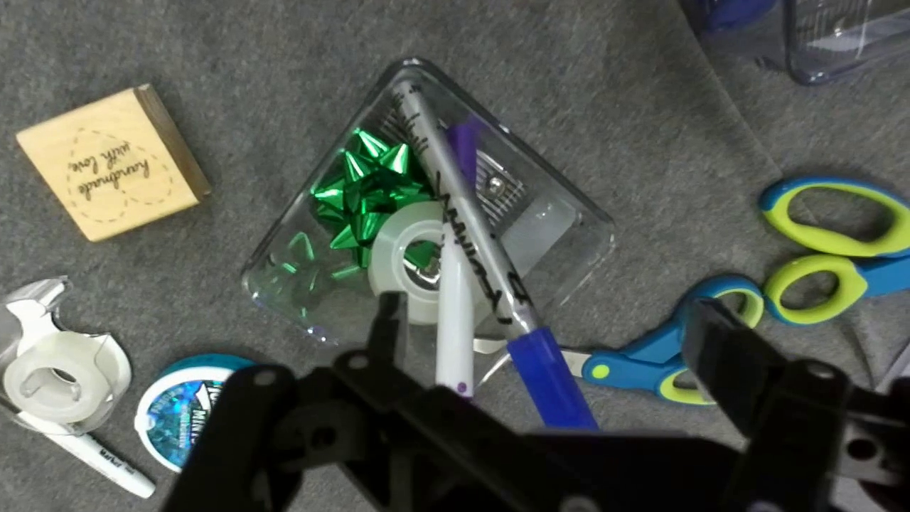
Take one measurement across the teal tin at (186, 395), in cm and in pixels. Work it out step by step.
Real size ~ 6.6 cm
Opposite edges: (148, 451), (217, 353)
Size in the image = sqrt((217 - 148)**2 + (451 - 353)**2) = 120 px
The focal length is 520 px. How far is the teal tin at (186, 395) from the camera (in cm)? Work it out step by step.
Distance from the camera = focal length * real size / size in the image = 520 * 6.6 / 120 = 28.6 cm
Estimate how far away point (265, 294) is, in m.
0.27
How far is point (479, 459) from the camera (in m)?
0.08
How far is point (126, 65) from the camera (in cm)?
22.3
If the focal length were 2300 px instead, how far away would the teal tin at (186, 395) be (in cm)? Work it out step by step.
Distance from the camera = focal length * real size / size in the image = 2300 * 6.6 / 120 = 126.5 cm
